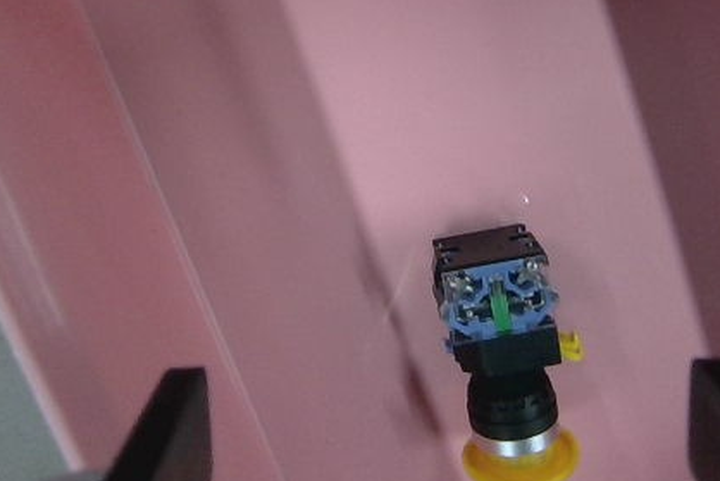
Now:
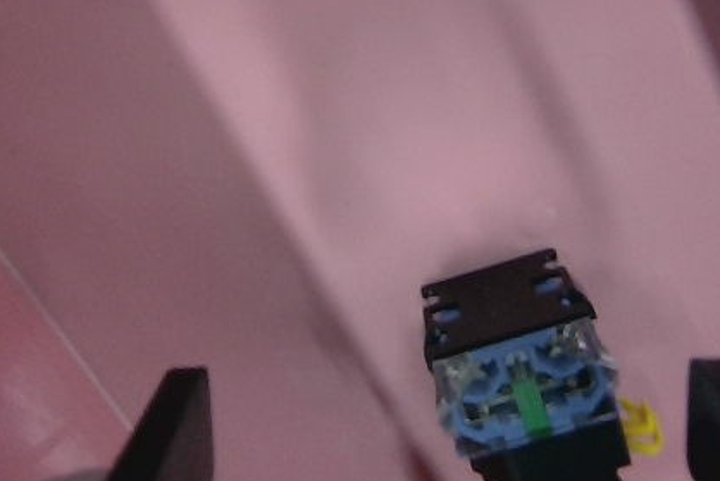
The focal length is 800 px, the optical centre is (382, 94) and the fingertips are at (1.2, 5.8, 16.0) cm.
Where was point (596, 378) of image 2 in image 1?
[545, 299]
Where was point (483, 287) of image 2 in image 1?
[477, 238]
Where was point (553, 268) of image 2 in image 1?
[524, 233]
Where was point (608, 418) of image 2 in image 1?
[549, 326]
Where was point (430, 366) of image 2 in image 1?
[438, 279]
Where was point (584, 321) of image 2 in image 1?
[541, 261]
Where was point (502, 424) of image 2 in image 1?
[480, 323]
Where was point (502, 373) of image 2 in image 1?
[485, 288]
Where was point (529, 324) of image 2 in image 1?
[506, 256]
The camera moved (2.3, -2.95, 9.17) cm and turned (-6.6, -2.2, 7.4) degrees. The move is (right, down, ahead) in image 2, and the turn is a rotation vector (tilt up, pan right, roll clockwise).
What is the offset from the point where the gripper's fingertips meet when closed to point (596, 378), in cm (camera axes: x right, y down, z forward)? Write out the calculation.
Same point in image 1: (545, 299)
Lens distortion: small
Corrected for the turn = (545, 299) rotated by (6.6, 2.2, -7.4) degrees = (592, 181)
Parallax in y = 181 - 378 = -197 px
Pixels from centre = 181 - 94 = 87 px
Depth = (focal length * move down - pixels from centre * move ahead) / parallax = (800 * (-2.95) - 87 * 9.17) / (-197) = (-2360 - 797.79) / (-197) = -3157.79 / (-197) = 16.0 cm
Right of the camera = (x - centre x) * depth / focal length = (596 - 382) * 16.0 / 800 = 4.3 cm
Down from the camera = (y - centre y) * depth / focal length = (378 - 94) * 16.0 / 800 = 5.7 cm
Offset = (right, down, depth) - fingertips = (4.3, 5.7, 16.0) - (1.2, 5.8, 16.0) = (3.1, -0.1, 0.0) cm
Would closing now pinch that exact spot? maybe
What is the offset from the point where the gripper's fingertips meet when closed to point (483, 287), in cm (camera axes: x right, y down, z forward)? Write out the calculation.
Same point in image 1: (477, 238)
Lens distortion: small
Corrected for the turn = (477, 238) rotated by (6.6, 2.2, -7.4) degrees = (519, 130)
Parallax in y = 130 - 287 = -157 px
Pixels from centre = 130 - 94 = 36 px
Depth = (focal length * move down - pixels from centre * move ahead) / parallax = (800 * (-2.95) - 36 * 9.17) / (-157) = (-2360 - 330.12) / (-157) = -2690.12 / (-157) = 17.1 cm
Right of the camera = (x - centre x) * depth / focal length = (483 - 382) * 17.1 / 800 = 2.2 cm
Down from the camera = (y - centre y) * depth / focal length = (287 - 94) * 17.1 / 800 = 4.1 cm
Offset = (right, down, depth) - fingertips = (2.2, 4.1, 17.1) - (1.2, 5.8, 16.0) = (1.0, -1.7, 1.1) cm
Would closing now pinch that exact spot? maybe
